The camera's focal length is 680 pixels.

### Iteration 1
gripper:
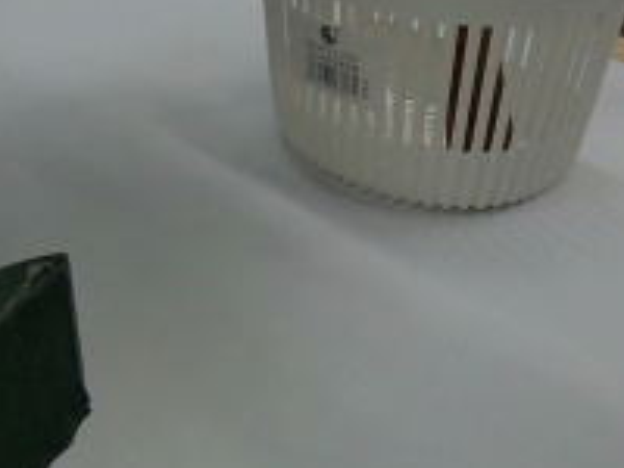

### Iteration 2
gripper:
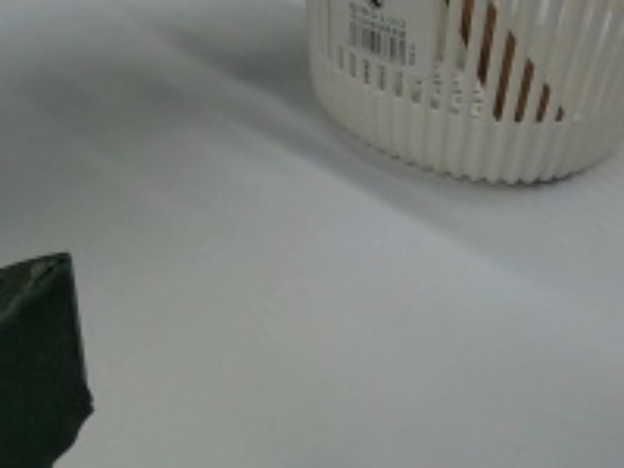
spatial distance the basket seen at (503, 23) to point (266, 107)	0.13 m
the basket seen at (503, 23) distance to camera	0.23 m
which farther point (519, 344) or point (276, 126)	Point (276, 126)
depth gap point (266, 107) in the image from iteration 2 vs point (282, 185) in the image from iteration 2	0.05 m
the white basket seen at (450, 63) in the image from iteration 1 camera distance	0.24 m
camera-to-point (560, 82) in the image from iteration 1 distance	0.25 m
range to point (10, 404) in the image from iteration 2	0.07 m
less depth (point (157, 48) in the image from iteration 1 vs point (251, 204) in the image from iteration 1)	Point (251, 204) in the image from iteration 1
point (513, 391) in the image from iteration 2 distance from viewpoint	0.20 m
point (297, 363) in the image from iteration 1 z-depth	0.22 m
